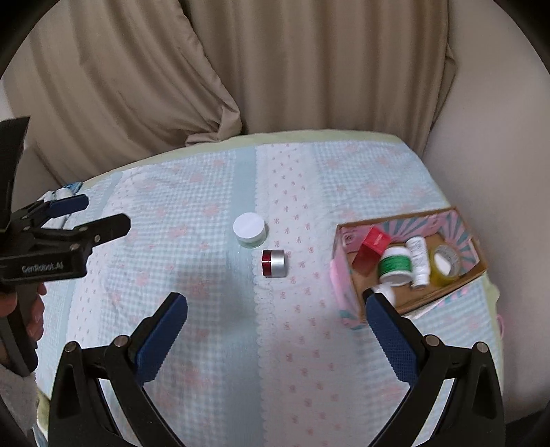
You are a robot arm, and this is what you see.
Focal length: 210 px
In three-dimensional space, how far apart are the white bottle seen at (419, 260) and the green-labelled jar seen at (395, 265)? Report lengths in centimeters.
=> Estimated: 7 centimeters.
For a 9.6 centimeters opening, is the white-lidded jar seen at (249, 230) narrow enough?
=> Yes.
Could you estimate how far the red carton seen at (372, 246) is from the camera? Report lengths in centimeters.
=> About 32 centimeters from the camera.
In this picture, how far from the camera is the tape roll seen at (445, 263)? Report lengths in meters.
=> Depth: 0.35 meters.
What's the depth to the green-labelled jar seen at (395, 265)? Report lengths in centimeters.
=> 33 centimeters from the camera.
